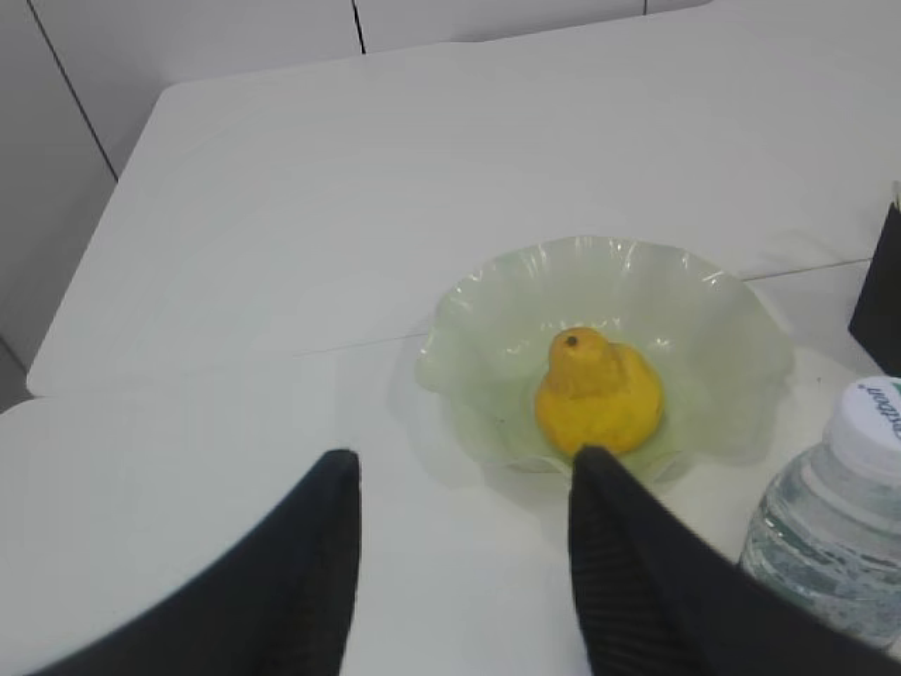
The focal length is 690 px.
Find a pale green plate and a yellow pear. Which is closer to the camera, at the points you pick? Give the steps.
Pale green plate: at (721, 355), depth ≈ 44.2 cm
Yellow pear: at (599, 397), depth ≈ 38.3 cm
Compare the depths: 38.3 < 44.2
Closer to the camera: yellow pear
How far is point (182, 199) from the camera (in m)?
0.73
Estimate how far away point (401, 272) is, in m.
0.59
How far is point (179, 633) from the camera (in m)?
0.07
